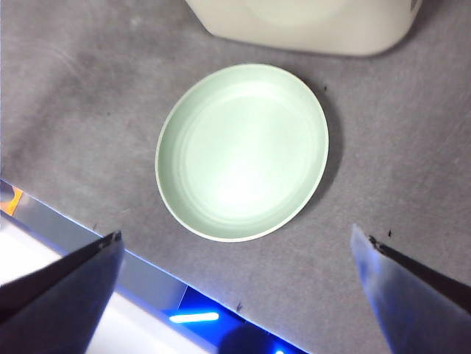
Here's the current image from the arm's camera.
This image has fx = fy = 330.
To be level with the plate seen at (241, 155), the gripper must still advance 0.245 m.
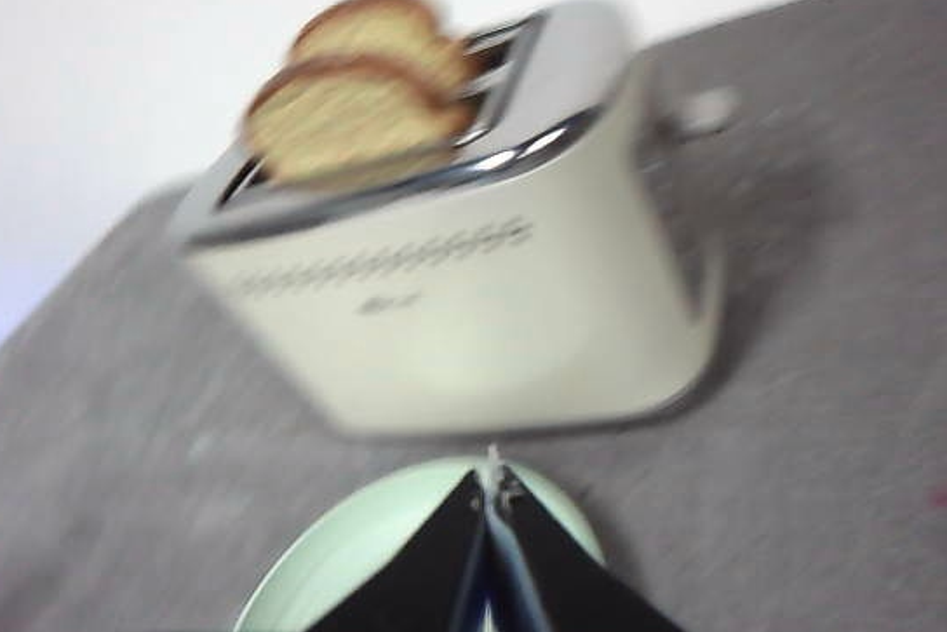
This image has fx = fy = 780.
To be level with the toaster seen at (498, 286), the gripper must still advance 0.221 m.
